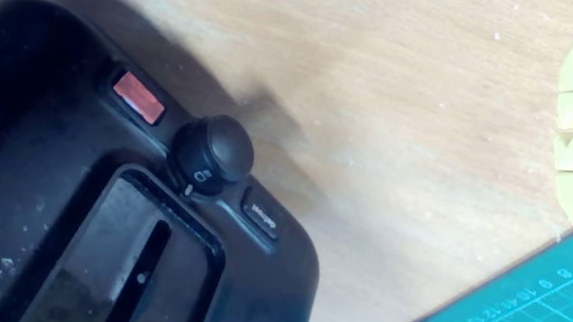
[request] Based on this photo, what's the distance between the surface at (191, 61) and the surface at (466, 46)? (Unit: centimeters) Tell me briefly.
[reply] The estimated distance from the surface at (466, 46) to the surface at (191, 61) is 14.6 centimeters.
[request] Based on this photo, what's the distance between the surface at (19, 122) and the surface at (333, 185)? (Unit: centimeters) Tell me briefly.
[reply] The estimated distance from the surface at (333, 185) to the surface at (19, 122) is 19.8 centimeters.
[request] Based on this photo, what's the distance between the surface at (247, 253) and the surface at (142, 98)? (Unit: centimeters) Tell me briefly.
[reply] The estimated distance from the surface at (142, 98) to the surface at (247, 253) is 9.5 centimeters.
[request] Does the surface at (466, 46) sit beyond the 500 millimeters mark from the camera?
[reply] no
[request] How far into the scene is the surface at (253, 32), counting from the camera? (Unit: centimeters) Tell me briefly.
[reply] From the viewpoint of this photo, the surface at (253, 32) is 30.9 centimeters away.
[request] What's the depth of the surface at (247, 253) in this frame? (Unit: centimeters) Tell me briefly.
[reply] From where the picture was taken, the surface at (247, 253) is about 30.2 centimeters away.
